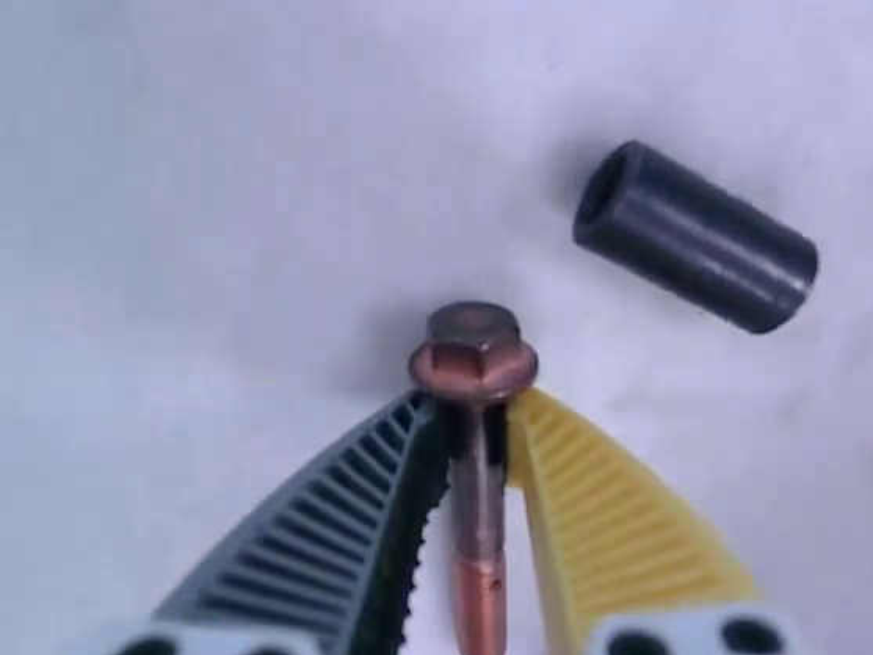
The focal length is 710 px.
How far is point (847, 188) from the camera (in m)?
0.126
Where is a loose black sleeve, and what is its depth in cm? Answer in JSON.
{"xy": [693, 238], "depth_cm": 11.1}
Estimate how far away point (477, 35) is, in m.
0.113
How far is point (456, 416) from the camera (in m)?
0.118
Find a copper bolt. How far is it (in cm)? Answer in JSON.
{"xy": [474, 354], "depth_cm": 11.1}
